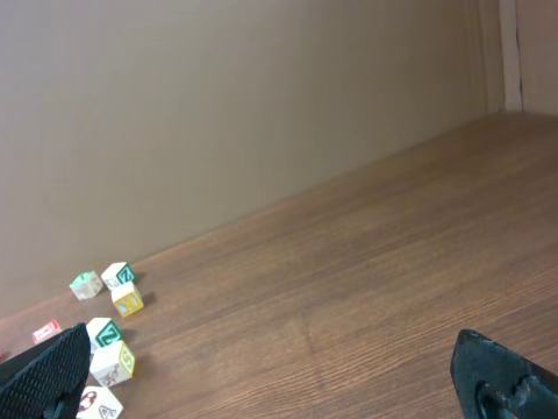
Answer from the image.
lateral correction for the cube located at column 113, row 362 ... left
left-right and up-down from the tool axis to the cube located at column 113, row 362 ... 157 mm left, then 221 mm down
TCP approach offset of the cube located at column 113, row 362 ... 201 mm
